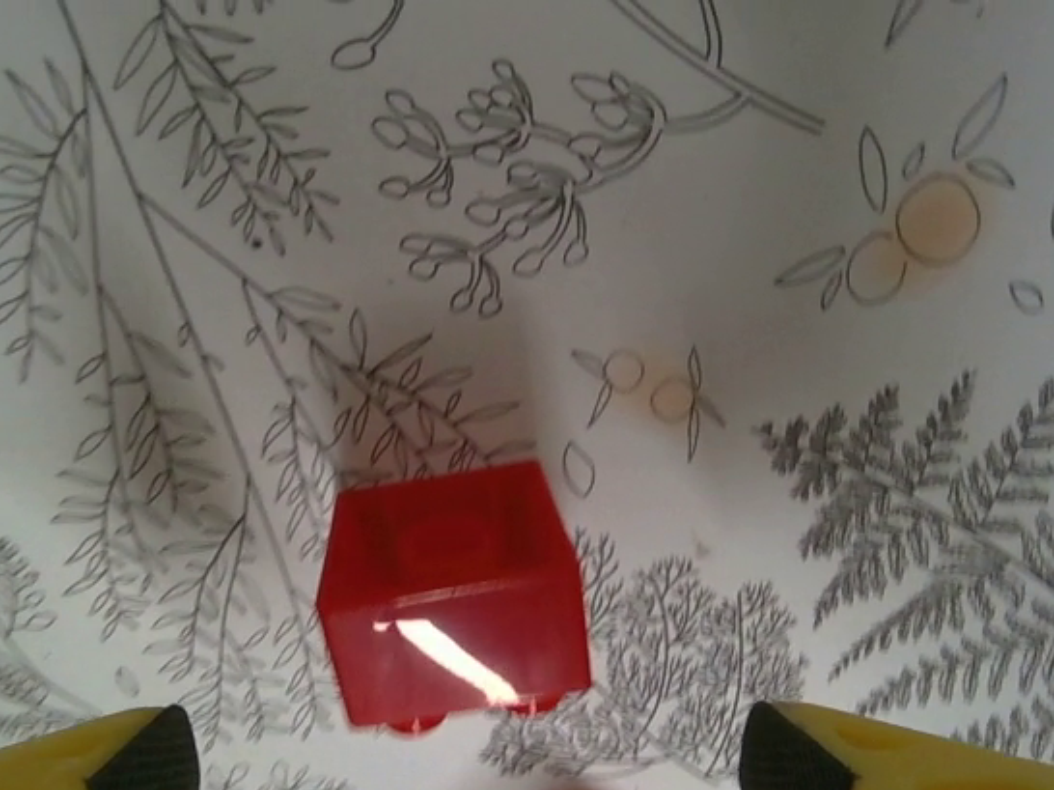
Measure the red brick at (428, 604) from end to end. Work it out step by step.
Real size ≈ 3.1 cm
Endpoints: (321, 623), (580, 578)
Size in the image = √((580 − 321)² + (623 − 578)²) = 263 px
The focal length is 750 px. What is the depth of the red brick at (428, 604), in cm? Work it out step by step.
Depth = focal length × real size / size in the image = 750 × 3.1 / 263 = 8.8 cm
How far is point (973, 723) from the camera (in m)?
0.14
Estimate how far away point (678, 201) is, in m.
0.10
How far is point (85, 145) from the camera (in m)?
0.10
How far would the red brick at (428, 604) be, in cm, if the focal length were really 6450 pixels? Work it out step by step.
Depth = focal length × real size / size in the image = 6450 × 3.1 / 263 = 76.0 cm
